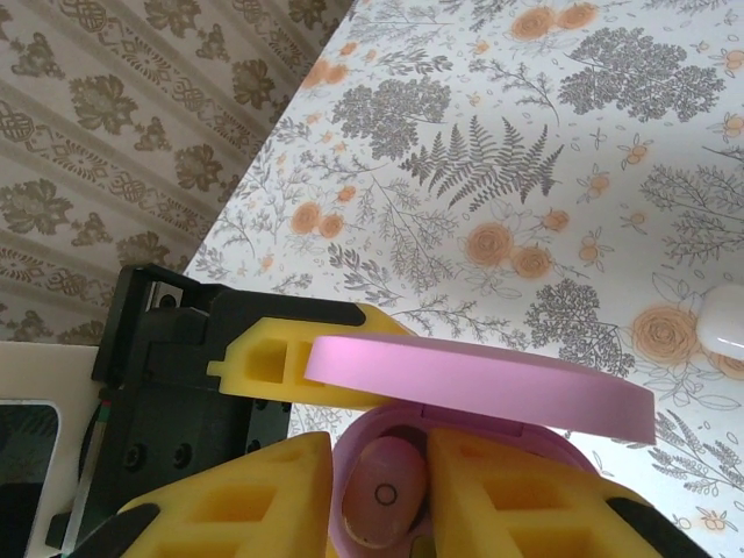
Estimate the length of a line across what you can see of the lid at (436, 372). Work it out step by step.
Real span ≈ 5.7 cm
Endpoints: (312, 350), (653, 411)
Span in pixels = √((653 − 312)² + (411 − 350)²) = 346 px
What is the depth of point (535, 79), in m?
0.42
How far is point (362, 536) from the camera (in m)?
0.08
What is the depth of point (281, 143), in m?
0.58
